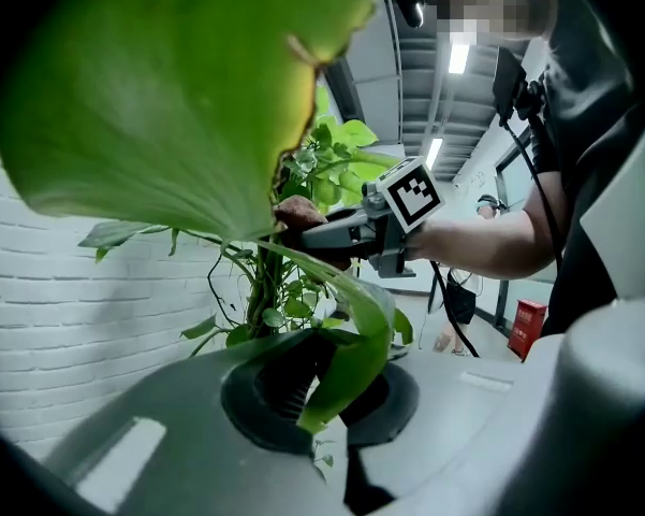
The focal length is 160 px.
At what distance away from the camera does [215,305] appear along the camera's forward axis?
0.617 metres

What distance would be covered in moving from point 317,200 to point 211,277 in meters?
0.551

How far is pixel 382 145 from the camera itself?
235.7cm

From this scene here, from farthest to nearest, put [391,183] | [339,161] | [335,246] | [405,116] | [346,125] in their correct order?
[405,116], [346,125], [339,161], [335,246], [391,183]

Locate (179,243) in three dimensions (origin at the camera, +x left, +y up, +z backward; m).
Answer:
(0.505, 0.046, -0.456)

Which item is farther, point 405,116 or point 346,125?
point 405,116

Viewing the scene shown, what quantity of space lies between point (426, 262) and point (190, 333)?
4.387 meters

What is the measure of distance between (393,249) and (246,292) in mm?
777

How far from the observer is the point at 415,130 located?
7.132 feet

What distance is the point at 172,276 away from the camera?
440 mm

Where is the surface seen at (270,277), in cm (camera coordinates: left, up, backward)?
(13.7, -5.4, -41.8)

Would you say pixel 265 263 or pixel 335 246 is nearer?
pixel 335 246

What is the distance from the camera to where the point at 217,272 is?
620 millimetres

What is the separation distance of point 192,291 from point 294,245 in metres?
0.562

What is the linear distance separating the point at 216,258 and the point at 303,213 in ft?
1.919

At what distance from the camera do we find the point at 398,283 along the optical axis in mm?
3886

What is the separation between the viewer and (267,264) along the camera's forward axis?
41.4 centimetres

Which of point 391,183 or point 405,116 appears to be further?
point 405,116

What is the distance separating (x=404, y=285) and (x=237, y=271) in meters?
4.023

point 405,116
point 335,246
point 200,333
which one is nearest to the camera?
point 335,246

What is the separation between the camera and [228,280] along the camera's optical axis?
0.674 meters

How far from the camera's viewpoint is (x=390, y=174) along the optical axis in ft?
0.539

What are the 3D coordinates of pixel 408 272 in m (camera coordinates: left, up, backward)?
(-0.130, -0.023, -0.230)
